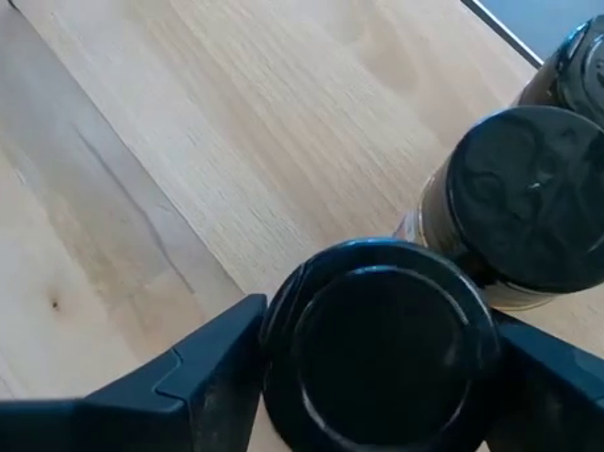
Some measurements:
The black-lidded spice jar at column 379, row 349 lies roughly 30 mm from the fingertips.
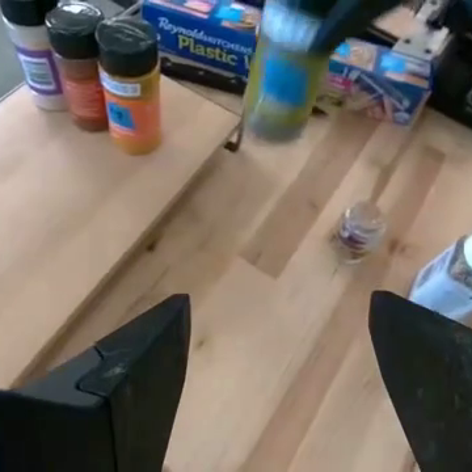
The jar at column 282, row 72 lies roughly 167 mm from the fingertips.
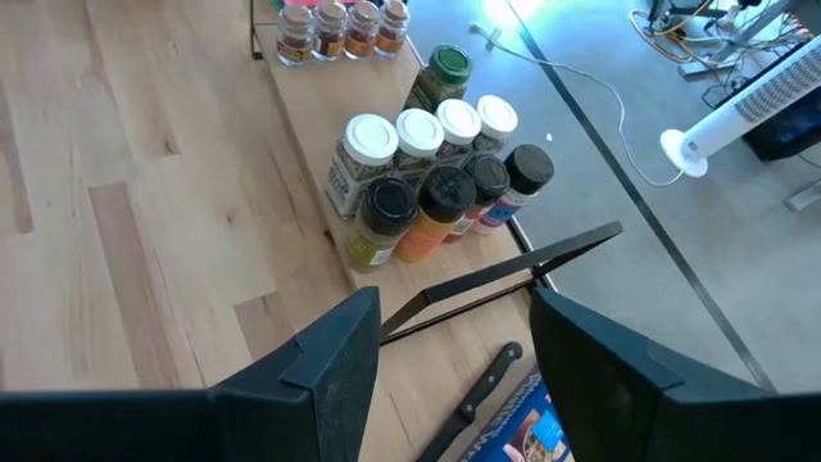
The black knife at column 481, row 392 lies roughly 356 mm from the fingertips.
